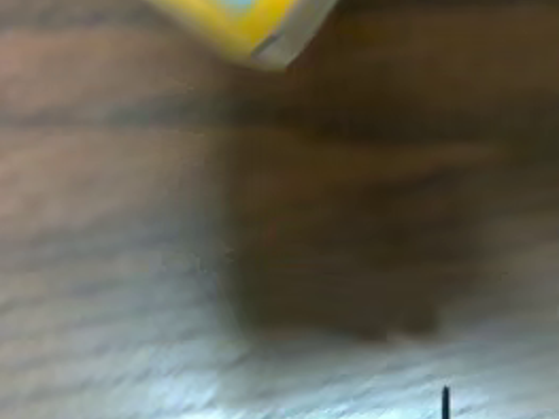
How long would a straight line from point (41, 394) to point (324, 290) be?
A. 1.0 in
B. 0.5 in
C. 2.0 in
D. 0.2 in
C

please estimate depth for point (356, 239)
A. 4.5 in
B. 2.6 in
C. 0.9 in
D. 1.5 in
A

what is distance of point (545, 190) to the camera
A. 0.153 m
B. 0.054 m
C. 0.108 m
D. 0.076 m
C

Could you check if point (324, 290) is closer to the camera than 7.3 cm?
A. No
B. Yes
A

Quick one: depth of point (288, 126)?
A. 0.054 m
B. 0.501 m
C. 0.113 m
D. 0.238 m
C

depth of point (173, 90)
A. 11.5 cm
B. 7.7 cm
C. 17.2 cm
A

